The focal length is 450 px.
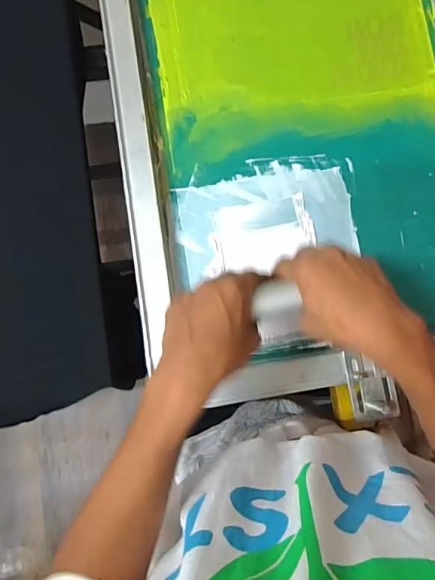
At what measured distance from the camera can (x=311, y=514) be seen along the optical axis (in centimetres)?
27.1

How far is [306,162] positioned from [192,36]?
21.8cm

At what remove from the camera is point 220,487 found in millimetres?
334

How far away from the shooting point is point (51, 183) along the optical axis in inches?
24.40

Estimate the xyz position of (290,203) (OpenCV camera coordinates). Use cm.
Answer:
(9.1, -10.5, 53.9)

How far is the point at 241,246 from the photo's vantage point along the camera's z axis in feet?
1.75

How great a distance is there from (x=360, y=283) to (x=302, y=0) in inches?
17.25

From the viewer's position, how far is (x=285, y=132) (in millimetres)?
552

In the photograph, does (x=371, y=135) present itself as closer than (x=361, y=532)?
No

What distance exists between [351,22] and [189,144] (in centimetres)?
26.9

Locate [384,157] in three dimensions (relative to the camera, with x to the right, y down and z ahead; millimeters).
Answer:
(211, -166, 548)

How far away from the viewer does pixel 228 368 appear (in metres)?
0.35

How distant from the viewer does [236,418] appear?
1.800 feet

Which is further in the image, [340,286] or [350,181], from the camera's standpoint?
[350,181]

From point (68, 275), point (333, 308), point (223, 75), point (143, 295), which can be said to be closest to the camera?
point (333, 308)

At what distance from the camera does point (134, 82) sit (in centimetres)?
54.3

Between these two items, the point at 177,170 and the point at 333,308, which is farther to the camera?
the point at 177,170

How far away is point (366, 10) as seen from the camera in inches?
22.61

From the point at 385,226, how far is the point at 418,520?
35.9cm

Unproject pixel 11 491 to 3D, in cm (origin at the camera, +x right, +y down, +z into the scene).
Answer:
(-58.3, 58.0, 133.0)

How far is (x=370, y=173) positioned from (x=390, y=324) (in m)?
0.28

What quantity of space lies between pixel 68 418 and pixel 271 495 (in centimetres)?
114.8

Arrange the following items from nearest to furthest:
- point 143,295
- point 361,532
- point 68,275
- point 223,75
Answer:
point 361,532, point 143,295, point 223,75, point 68,275
